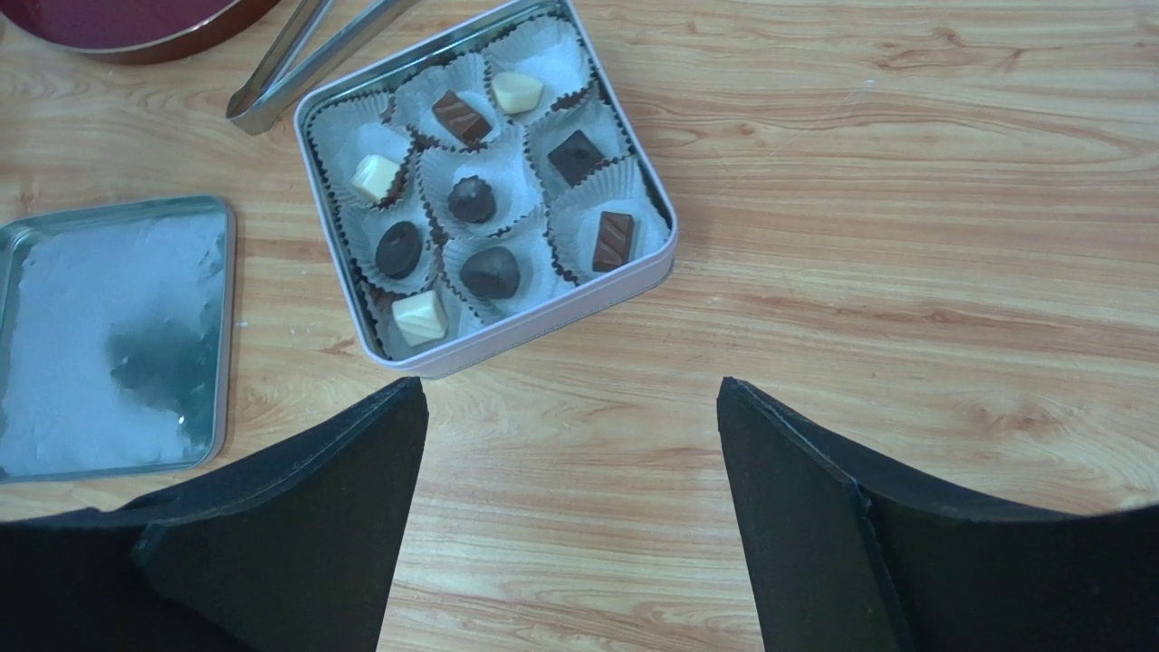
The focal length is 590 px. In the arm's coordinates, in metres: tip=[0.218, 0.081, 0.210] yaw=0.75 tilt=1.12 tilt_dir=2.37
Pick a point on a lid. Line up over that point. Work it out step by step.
Lid: pixel (114, 270)
Going straight down, the gripper lands at: (612, 432)
Error right in the image ≈ -0.350 m
Error up in the image ≈ 0.116 m
Image right, in the arm's axes = (cos(yaw), sin(yaw)) = (cos(0.75), sin(0.75)) = (0.732, 0.682)
Image up, in the arm's axes = (-sin(yaw), cos(yaw)) = (-0.682, 0.732)
Move = error right · image right + error up · image up = -0.350 · (0.732, 0.682) + 0.116 · (-0.682, 0.732) = (-0.335, -0.154) m
Target = tip + move = (0.218, 0.081) + (-0.335, -0.154) = (-0.117, -0.073) m
Length of the move = √((-0.335)² + (-0.154)²) = 0.369 m
Lined up already (within 0.02 m)? 0.369 ≥ 0.02, so no
